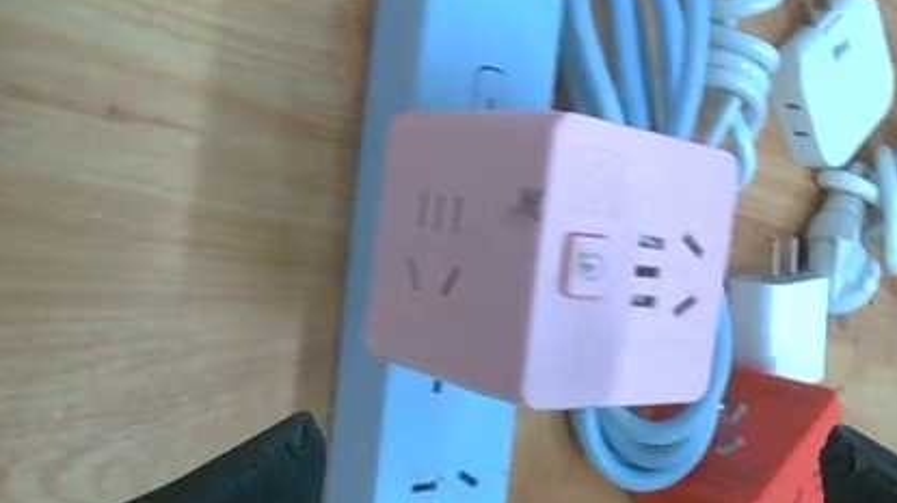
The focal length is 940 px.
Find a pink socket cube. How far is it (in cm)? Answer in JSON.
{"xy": [554, 212], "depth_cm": 18.0}
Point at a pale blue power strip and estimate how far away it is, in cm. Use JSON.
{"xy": [472, 5], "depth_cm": 23.0}
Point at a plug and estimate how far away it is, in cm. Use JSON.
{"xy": [835, 83], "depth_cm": 37.3}
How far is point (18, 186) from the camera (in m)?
0.191
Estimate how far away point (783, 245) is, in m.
0.390
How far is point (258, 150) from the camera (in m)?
0.226
